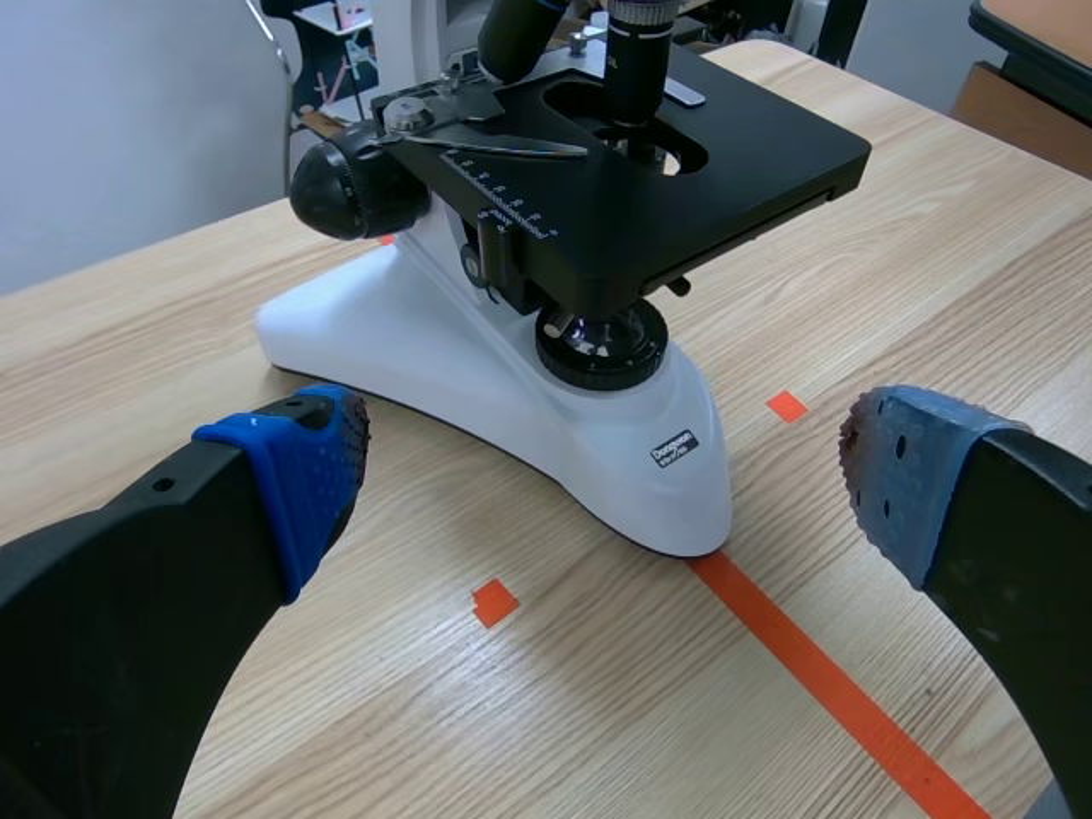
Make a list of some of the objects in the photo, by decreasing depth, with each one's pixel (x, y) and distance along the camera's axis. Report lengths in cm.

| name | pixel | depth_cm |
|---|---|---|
| orange tape square | [785, 405] | 41.3 |
| orange tape strip | [493, 601] | 32.9 |
| orange tape strip | [922, 778] | 28.0 |
| black and white microscope | [534, 200] | 21.8 |

